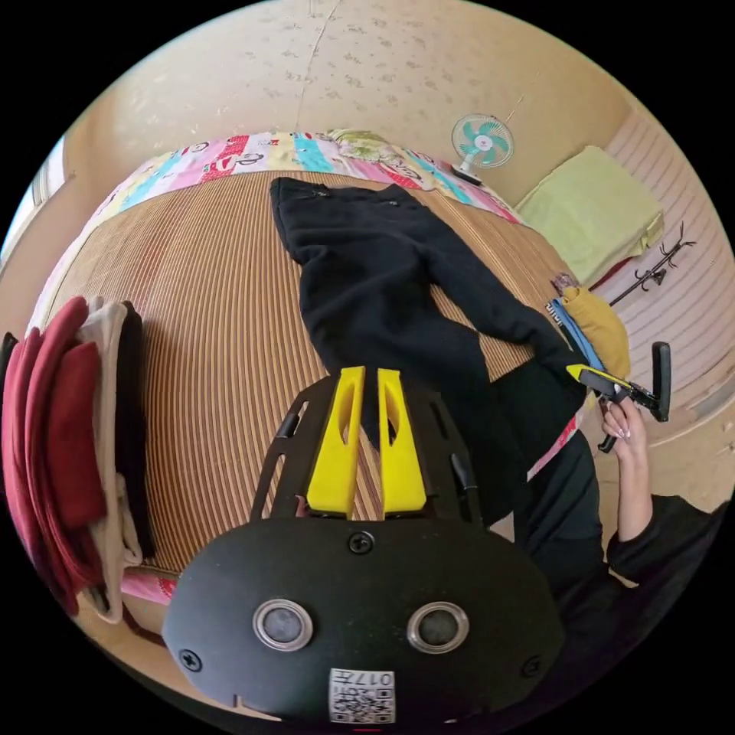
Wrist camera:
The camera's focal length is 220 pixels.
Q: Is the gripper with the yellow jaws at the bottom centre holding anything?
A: No, nothing can be seen held between its yellow jaws.
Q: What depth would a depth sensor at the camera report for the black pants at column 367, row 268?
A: 12.2 inches
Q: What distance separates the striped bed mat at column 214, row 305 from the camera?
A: 9.9 inches
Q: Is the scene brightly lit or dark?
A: Fairly bright, indoor lighting
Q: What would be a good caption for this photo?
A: A fisheye view of dark clothing laid out on a bed with a striped mat, with folded clothes at the left.
